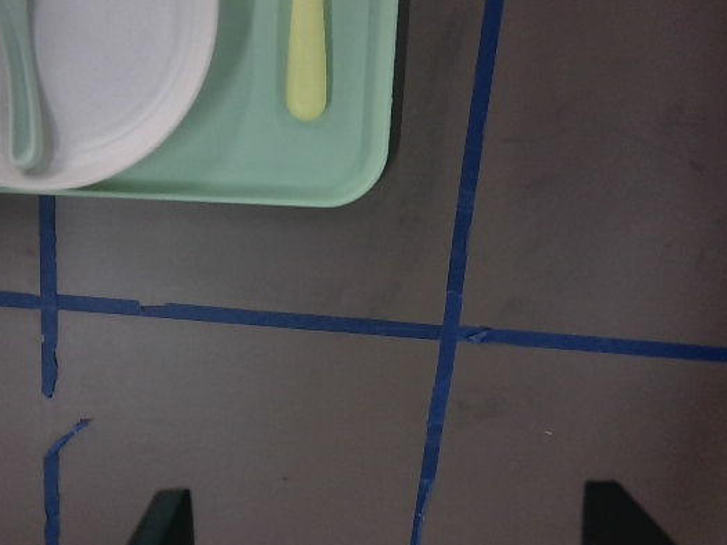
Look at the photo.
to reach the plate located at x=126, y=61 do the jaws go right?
No

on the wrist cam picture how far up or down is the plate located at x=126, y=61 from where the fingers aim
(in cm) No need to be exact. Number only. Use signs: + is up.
15

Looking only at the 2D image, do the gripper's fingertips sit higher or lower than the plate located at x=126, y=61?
Lower

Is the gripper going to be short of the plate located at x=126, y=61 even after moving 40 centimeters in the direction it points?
No

